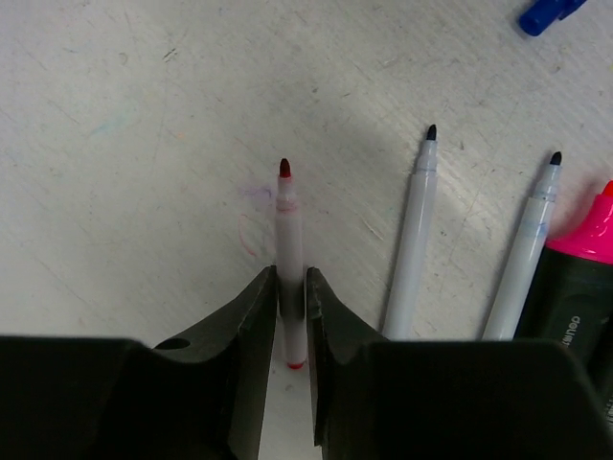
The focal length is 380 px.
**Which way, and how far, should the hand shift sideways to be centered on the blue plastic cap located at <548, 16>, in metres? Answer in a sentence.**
The lateral shift required before the jaws line up with the blue plastic cap located at <548, 16> is 0.082 m to the right.

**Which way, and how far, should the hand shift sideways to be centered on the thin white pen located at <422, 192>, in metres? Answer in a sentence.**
The lateral shift required before the jaws line up with the thin white pen located at <422, 192> is 0.048 m to the right.

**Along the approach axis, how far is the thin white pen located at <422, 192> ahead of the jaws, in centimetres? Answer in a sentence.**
Measured along the approach axis, the fingertips are short of the thin white pen located at <422, 192> by 1.6 cm.

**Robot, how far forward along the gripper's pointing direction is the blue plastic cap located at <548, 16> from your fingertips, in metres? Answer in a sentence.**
The approach-axis offset between the TCP and the blue plastic cap located at <548, 16> is 0.046 m.

